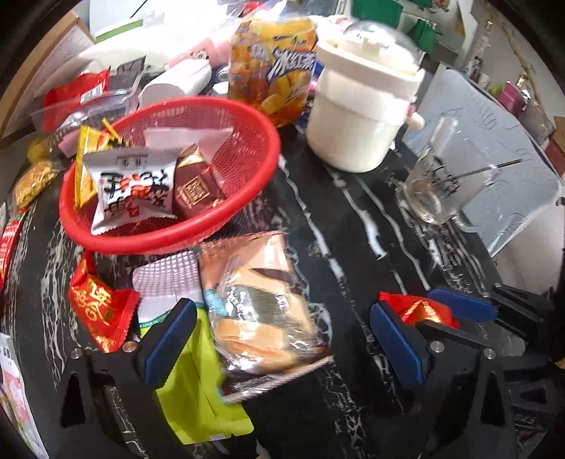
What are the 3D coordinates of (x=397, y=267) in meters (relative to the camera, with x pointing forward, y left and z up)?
(0.172, -0.103, -0.025)

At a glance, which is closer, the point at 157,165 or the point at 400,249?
the point at 157,165

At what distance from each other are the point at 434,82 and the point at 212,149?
5.632 feet

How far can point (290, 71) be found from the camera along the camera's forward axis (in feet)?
0.606

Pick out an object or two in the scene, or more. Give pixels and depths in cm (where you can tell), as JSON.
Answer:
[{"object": "red mesh basket", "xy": [247, 120]}, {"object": "white lidded pot", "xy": [360, 109], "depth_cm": 15.2}, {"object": "green packet", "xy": [191, 381], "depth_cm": 10.0}, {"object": "glass mug", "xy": [438, 191]}, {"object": "orange drink bottle", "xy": [275, 57], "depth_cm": 15.9}, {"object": "clear-wrapped bread packet", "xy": [258, 300]}]

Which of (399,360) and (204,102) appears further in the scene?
(204,102)

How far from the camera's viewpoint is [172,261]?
0.138 m

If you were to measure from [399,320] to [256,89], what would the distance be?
0.240 m

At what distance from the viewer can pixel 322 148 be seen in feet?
0.686

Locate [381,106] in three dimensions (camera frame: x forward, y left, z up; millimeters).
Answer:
(141, -83, 110)

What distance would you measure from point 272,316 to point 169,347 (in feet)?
0.187

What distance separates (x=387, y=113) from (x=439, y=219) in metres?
0.133

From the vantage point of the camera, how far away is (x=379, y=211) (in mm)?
205

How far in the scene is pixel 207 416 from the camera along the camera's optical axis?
0.296ft

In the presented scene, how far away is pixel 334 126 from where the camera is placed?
0.180 metres

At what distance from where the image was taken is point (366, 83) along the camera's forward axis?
0.397 ft

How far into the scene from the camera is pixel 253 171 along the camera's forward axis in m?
0.167

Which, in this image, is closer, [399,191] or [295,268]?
[295,268]
